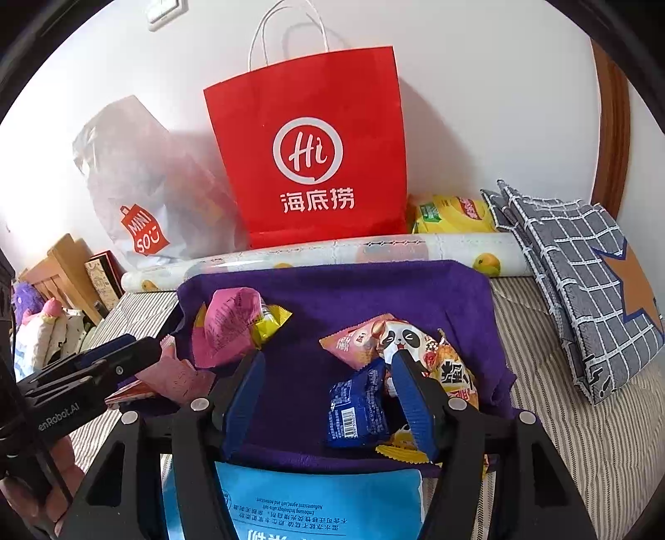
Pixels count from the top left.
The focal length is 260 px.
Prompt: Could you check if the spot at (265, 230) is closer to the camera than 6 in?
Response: no

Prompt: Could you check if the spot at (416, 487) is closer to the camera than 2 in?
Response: no

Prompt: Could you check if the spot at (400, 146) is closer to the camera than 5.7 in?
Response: no

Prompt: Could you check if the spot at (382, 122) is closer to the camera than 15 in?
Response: yes

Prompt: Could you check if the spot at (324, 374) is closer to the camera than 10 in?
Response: yes

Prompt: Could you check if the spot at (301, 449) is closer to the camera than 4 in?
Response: no

